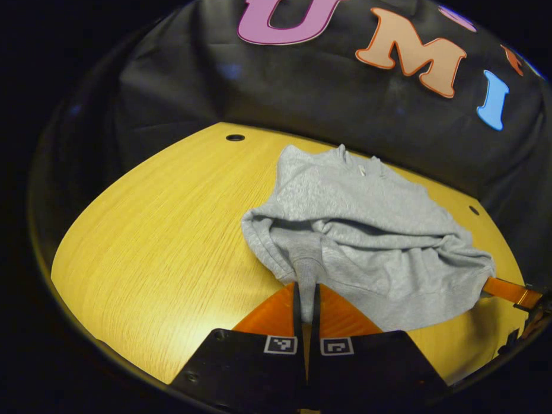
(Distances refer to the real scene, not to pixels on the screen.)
How much distance lies between pixel (416, 113) and pixel (269, 94), point to point? Roughly is fine. 442 mm
Which of these is closer to the viewer: pixel (390, 134) or pixel (267, 338)? Pixel (267, 338)
How far does pixel (269, 94) lie from the point of view of this shot? Roughly is fine. 475 mm
At what distance from the camera does pixel (470, 226) appear? Roughly is fine. 310 mm
Pixel (470, 226) to pixel (390, 134), how far? Roughly is fine. 395 mm
pixel (348, 314) or pixel (416, 113) nearer to camera Pixel (348, 314)
What distance separates pixel (327, 72) from the camera? Roughly is fine. 379 mm
